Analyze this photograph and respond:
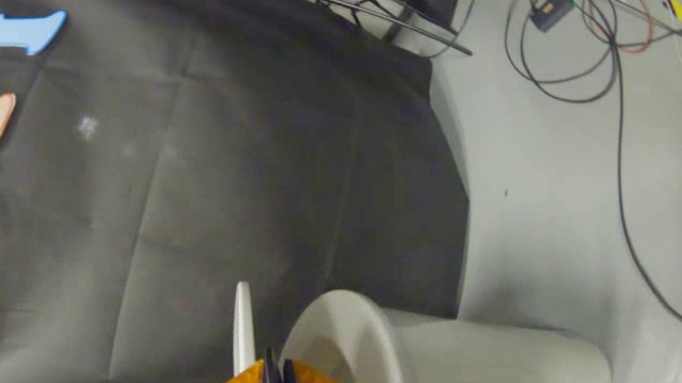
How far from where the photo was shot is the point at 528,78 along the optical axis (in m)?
0.575

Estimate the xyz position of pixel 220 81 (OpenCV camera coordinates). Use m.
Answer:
(-0.189, -0.209, 0.509)

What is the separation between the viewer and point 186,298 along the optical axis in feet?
1.485

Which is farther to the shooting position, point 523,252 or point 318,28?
point 318,28

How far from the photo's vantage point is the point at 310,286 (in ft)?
1.662

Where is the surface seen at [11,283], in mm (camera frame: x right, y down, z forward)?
(-543, 171, 350)

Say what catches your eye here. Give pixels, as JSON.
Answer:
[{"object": "small dark box", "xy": [550, 12]}, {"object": "thin white toilet lid", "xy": [243, 325]}, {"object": "thin metal rod", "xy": [337, 1]}]

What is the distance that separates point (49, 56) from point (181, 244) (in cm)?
52.2

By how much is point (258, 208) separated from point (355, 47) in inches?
18.34

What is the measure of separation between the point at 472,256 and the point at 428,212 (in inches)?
5.19

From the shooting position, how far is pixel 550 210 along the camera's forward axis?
46.1cm

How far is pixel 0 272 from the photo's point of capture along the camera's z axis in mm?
345

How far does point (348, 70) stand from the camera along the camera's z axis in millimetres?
635

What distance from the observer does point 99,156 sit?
0.442 metres

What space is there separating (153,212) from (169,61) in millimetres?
296

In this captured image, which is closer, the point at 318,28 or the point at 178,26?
the point at 178,26

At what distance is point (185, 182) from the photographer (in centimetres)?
47.1
